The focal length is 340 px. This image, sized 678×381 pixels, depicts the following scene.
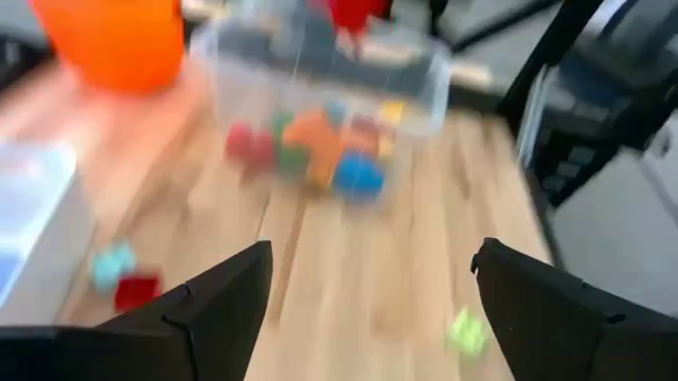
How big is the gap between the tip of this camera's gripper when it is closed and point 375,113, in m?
0.244

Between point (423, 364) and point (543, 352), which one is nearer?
point (543, 352)

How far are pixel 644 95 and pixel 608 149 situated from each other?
0.104 metres

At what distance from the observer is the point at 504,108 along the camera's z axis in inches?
24.43

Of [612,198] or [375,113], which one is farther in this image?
[612,198]

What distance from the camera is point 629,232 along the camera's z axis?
6.119 feet

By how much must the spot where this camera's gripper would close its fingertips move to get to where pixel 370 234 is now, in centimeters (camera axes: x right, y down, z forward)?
(2.3, 2.9, 29.6)

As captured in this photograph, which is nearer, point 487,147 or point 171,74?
point 171,74

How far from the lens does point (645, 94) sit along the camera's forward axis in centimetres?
58.8

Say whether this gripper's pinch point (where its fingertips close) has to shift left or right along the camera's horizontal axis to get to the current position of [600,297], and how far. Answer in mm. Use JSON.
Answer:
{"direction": "right", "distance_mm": 41}

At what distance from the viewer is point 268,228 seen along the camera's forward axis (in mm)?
385

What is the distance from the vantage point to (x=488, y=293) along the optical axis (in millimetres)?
96

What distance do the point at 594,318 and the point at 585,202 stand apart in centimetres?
231.2

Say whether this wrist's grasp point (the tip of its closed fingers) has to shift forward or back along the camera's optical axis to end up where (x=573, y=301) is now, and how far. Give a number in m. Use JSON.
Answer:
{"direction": "back", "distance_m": 0.044}

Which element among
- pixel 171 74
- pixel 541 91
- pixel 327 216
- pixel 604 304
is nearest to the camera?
pixel 604 304

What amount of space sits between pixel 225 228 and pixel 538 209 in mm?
431

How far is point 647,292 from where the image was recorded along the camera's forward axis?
1.610 meters

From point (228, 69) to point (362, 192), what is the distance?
0.682 feet

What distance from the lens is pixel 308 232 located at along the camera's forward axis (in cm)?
39.2

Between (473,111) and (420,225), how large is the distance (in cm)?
31.3

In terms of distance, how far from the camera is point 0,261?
283 mm

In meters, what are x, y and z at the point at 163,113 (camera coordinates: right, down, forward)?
(-0.245, -0.110, 0.468)

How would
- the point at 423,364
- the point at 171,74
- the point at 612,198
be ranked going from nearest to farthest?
the point at 423,364 → the point at 171,74 → the point at 612,198

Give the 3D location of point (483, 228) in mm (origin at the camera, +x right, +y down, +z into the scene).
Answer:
(186, 45, 449)

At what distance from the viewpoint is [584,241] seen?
1.738m

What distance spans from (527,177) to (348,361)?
16.07 inches

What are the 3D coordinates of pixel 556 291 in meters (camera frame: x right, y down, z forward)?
(0.044, 0.020, 0.070)
